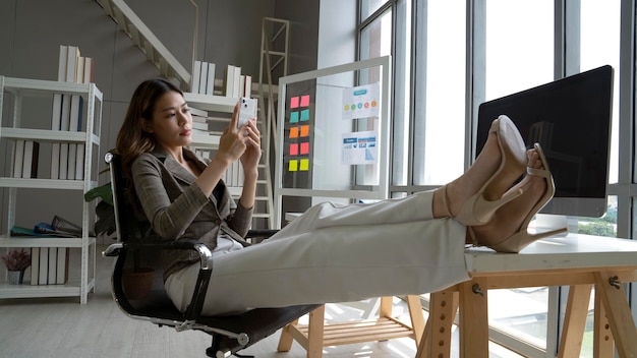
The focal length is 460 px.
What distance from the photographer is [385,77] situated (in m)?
2.90

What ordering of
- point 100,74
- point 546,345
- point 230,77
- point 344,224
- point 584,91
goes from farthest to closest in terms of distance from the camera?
1. point 100,74
2. point 230,77
3. point 546,345
4. point 584,91
5. point 344,224

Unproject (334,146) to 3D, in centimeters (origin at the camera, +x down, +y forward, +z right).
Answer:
(-23, 322, 11)

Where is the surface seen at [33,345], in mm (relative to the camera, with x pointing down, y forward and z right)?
(787, 2166, -1350)

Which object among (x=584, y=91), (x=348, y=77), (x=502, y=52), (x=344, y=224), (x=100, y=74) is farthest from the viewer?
(x=100, y=74)

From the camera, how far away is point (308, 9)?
4688mm

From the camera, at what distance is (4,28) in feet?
18.1

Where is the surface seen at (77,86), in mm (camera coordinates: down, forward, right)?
(-599, 2980, -1566)

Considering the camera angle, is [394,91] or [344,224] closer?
[344,224]

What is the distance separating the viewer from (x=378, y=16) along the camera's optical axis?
4.04 meters

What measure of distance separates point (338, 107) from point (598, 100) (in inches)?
82.0

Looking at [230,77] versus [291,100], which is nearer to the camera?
[291,100]

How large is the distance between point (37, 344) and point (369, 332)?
1.58 meters

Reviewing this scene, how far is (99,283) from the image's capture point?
362cm

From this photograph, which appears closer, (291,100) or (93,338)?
(93,338)

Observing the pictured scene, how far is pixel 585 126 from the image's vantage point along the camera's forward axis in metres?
1.29

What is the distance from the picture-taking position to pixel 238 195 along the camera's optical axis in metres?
4.27

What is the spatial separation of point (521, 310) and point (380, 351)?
33.4 inches

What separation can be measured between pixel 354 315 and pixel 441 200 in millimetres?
2257

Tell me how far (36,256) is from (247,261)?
256cm

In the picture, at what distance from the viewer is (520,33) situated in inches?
97.5

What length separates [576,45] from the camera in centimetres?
206

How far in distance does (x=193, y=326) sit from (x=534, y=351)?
178cm
